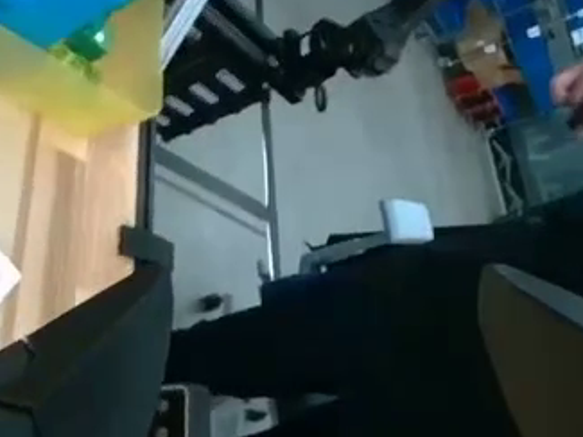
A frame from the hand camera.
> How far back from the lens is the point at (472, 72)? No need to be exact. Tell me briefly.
18 ft, roughly.
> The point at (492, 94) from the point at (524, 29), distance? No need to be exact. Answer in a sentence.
The distance is about 2 ft.
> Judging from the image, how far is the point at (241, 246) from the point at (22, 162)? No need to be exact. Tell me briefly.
Straight line: 6 ft.
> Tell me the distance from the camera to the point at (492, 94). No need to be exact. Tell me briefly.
Roughly 18 ft from the viewpoint.
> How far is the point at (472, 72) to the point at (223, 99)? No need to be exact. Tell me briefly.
About 17 ft, straight-line.
